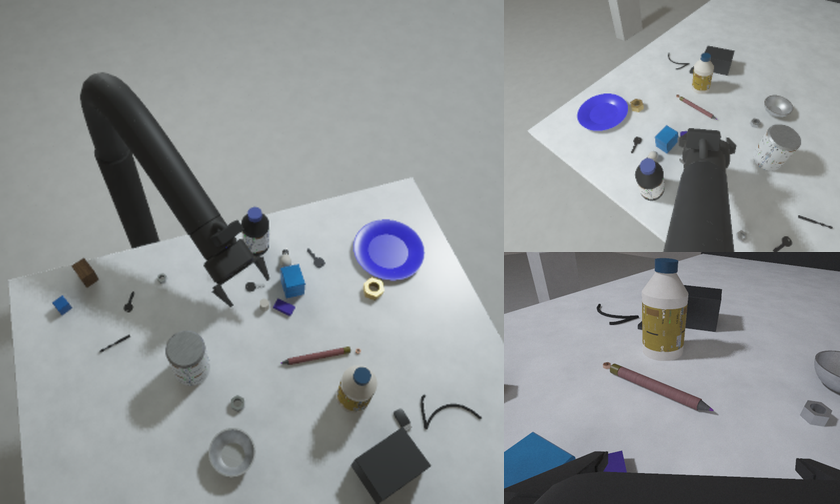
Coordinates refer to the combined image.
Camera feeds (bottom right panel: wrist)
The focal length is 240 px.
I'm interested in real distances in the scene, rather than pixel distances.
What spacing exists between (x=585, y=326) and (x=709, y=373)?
0.824ft

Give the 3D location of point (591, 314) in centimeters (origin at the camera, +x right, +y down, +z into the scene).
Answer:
(-16.3, -12.8, 48.9)

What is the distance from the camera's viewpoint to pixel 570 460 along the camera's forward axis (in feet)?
0.499

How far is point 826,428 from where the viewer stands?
0.849ft

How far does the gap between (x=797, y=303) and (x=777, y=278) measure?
309 mm

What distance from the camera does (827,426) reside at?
26.2cm

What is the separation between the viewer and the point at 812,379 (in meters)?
0.338

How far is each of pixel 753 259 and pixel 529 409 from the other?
1.285m

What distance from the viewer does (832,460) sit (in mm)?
225

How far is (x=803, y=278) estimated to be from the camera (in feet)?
2.985

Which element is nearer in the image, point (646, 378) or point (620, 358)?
point (646, 378)

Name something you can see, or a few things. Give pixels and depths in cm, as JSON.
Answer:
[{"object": "nut", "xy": [815, 416], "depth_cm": 25.6}, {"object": "bottle", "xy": [664, 312], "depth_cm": 31.4}, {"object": "box", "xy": [703, 307], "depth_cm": 43.2}, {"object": "marker", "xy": [660, 388], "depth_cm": 28.2}, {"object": "block", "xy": [532, 458], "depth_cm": 15.0}]

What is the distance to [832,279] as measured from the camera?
933mm

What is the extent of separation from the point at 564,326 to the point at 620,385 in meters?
0.211

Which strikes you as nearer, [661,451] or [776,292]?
[661,451]

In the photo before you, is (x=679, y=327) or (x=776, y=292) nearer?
(x=679, y=327)

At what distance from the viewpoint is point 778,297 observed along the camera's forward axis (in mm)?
673

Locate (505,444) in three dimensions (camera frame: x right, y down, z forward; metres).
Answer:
(-0.151, 0.060, 0.218)
